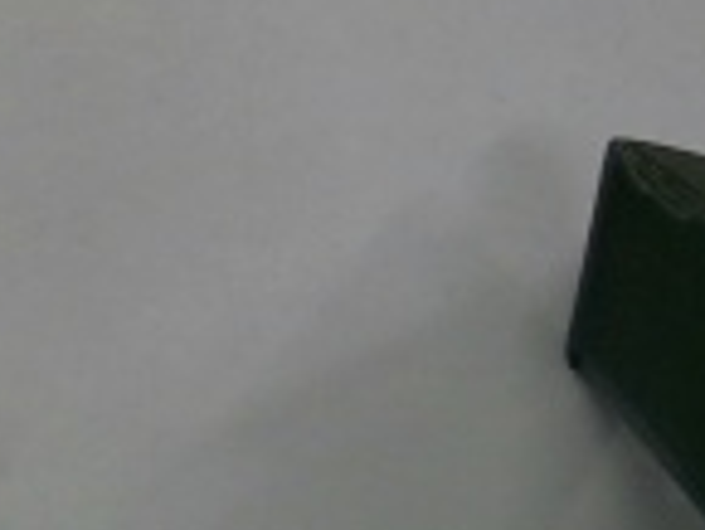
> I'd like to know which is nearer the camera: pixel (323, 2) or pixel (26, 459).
pixel (26, 459)
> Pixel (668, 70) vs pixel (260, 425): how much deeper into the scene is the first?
28 millimeters
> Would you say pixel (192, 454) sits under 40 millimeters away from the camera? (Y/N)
N
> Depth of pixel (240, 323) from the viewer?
107 millimeters
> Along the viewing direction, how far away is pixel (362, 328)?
110 millimeters
